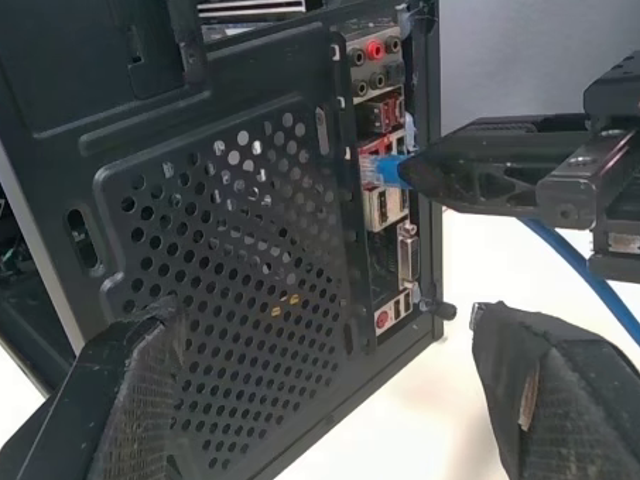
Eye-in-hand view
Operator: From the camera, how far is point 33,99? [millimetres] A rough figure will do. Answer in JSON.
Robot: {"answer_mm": 142}
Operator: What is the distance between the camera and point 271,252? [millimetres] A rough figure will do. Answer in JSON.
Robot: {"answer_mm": 218}
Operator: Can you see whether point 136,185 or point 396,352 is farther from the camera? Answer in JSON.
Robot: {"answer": "point 396,352"}
